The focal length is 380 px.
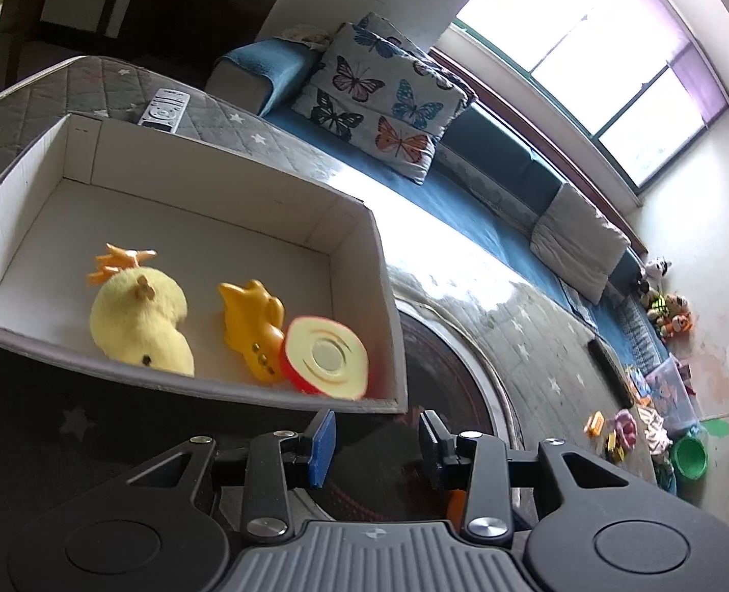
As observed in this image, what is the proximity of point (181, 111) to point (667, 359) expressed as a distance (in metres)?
2.26

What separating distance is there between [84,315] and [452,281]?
405 millimetres

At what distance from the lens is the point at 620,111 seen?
82.25 inches

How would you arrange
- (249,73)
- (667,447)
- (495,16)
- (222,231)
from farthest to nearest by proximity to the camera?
1. (495,16)
2. (667,447)
3. (249,73)
4. (222,231)

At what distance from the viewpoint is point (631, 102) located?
201.8 centimetres

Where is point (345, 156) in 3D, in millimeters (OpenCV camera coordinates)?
(-71, -502, 1297)

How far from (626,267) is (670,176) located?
1.14m

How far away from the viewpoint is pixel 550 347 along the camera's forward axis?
52.9 centimetres

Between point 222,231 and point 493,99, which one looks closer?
point 222,231

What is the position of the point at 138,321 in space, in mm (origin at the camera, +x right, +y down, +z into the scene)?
(-117, 11, 171)

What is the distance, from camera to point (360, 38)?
4.126 feet

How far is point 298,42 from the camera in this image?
127.5cm

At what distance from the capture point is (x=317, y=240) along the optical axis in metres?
0.34

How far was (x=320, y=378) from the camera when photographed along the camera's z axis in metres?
0.20

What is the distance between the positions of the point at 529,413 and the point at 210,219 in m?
0.39

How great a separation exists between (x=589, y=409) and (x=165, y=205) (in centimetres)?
60.4

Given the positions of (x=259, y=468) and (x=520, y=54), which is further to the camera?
(x=520, y=54)

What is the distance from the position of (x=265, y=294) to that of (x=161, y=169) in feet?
0.46

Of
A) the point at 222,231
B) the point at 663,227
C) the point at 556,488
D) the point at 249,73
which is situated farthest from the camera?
the point at 663,227

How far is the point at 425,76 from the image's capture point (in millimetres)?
1336

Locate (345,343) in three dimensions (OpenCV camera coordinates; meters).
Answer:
(-0.012, 0.029, 0.231)

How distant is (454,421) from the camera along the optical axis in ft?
1.09

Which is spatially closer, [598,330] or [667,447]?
[667,447]
